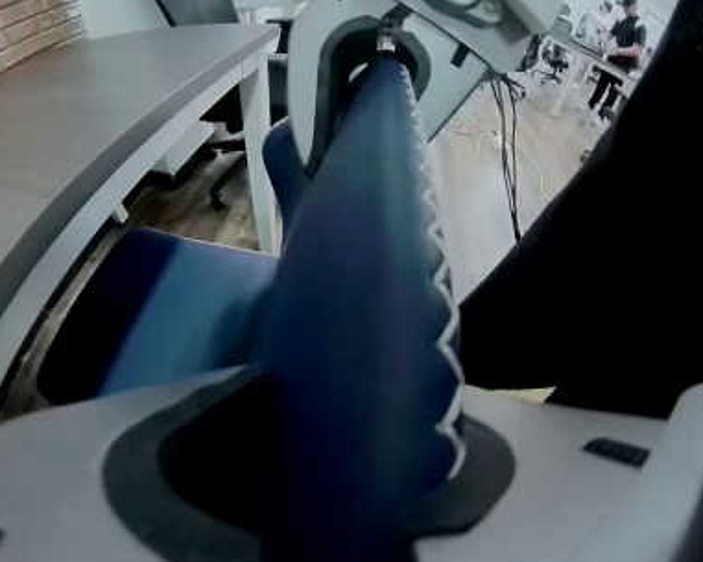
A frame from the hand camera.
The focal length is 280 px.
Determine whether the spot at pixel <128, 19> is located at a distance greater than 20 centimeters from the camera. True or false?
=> True
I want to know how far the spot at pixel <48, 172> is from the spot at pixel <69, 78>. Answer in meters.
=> 0.306 meters
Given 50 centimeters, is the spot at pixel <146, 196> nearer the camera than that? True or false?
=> False
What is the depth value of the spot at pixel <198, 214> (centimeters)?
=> 101.8 centimeters
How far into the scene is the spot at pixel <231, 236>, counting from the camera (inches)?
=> 39.4 inches
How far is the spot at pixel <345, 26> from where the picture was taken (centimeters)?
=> 10.1 centimeters
